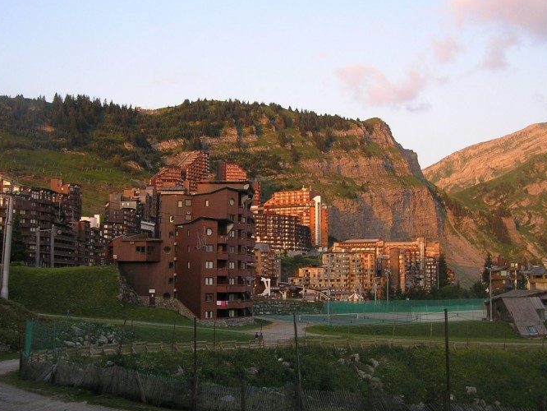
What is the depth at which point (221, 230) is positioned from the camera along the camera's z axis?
247 feet

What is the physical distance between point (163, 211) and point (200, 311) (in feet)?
41.8

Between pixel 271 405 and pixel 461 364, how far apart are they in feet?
66.0

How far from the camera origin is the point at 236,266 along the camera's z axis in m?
75.7

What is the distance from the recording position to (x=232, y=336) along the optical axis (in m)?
53.4

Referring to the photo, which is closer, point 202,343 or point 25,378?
point 25,378

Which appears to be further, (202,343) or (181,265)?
(181,265)

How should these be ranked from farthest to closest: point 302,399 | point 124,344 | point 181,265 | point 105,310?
point 181,265 → point 105,310 → point 124,344 → point 302,399

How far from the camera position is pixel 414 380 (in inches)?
1563

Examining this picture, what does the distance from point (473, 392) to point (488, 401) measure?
95 centimetres

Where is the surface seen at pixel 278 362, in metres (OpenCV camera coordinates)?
(0.31, 9.10, 39.49)

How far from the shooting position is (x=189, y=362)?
35.6 metres

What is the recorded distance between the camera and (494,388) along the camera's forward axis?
39.6m

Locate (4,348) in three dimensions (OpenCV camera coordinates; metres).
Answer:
(-15.28, 8.10, 38.52)

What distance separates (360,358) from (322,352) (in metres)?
2.57

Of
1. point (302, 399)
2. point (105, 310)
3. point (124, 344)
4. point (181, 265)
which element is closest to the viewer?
point (302, 399)

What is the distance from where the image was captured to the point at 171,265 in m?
74.6

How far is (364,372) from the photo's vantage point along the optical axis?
40592 mm

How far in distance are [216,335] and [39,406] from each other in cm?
2848

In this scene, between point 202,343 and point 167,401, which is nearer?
point 167,401

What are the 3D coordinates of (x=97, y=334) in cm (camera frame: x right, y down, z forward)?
(-1124, 826, 4328)

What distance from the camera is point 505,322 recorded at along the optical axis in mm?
68468

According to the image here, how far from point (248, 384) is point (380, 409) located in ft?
32.7
